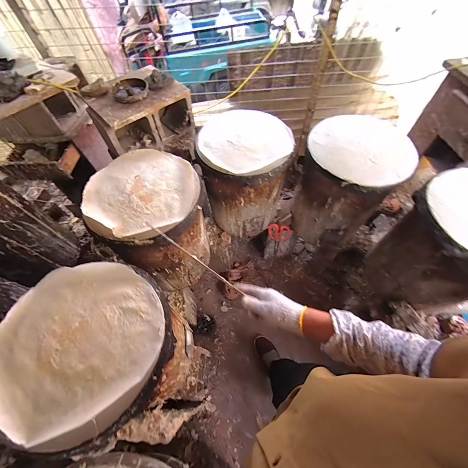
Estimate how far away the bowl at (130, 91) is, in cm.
89.9
